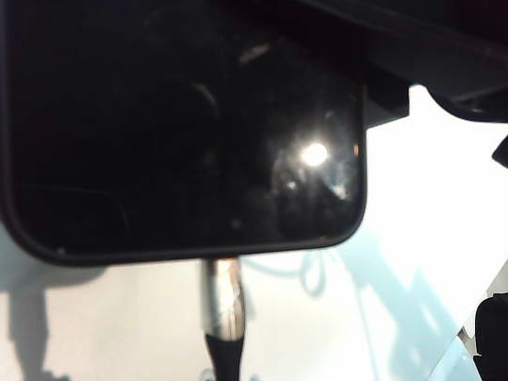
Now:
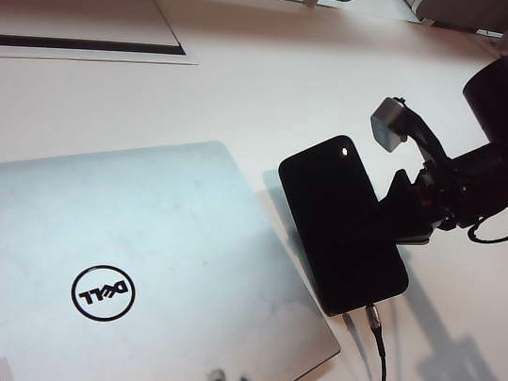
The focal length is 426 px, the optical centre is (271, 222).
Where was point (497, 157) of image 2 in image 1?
moved
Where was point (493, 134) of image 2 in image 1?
moved
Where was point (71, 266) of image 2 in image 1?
out of view
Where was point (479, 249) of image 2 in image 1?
[438, 109]
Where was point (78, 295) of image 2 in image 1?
out of view
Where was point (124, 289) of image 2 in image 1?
out of view
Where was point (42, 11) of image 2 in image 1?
out of view
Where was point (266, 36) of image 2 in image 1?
out of view
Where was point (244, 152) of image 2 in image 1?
out of view
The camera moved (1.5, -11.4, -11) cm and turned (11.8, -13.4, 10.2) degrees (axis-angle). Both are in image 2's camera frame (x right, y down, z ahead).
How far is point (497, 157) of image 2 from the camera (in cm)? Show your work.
Match in image 1: it moved, so can't triangulate
Depth by eye ≈ 34.3 cm
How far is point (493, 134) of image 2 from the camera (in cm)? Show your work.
Match in image 1: it moved, so can't triangulate
Depth by eye ≈ 35.8 cm
